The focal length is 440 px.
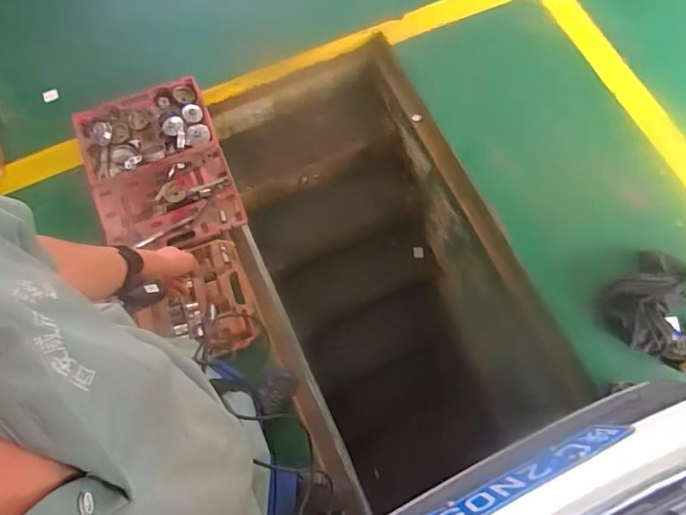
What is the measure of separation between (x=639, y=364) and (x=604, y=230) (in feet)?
1.537

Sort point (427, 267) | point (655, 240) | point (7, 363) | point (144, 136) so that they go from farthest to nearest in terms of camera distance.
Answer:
point (427, 267) > point (144, 136) > point (655, 240) > point (7, 363)

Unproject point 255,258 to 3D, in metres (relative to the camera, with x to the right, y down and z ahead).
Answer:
(-0.315, 0.002, 1.568)

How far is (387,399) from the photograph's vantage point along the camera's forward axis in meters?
2.431

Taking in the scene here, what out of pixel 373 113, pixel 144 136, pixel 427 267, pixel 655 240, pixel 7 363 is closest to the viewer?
pixel 7 363

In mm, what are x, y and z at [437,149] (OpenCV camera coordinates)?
(386, -442, 1815)

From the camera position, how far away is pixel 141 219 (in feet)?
5.221

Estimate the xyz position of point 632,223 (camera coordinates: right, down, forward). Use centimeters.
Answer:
(101.5, -11.9, 156.3)

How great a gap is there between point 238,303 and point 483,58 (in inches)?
53.78

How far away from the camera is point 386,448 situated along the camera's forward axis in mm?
2404

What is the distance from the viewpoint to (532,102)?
176.7 cm

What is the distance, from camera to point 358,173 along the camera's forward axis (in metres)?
2.044

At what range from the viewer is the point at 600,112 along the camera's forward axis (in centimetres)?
167.9

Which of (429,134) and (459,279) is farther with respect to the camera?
(459,279)

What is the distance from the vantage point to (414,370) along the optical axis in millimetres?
2344

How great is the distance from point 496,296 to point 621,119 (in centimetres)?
82.6

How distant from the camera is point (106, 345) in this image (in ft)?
1.089

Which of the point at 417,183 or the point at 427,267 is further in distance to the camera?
the point at 427,267

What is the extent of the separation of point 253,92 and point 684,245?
1661mm

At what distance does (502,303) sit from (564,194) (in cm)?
53.2

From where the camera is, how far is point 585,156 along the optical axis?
1683 millimetres

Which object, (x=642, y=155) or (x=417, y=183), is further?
(x=417, y=183)

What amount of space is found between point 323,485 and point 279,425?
0.216 meters
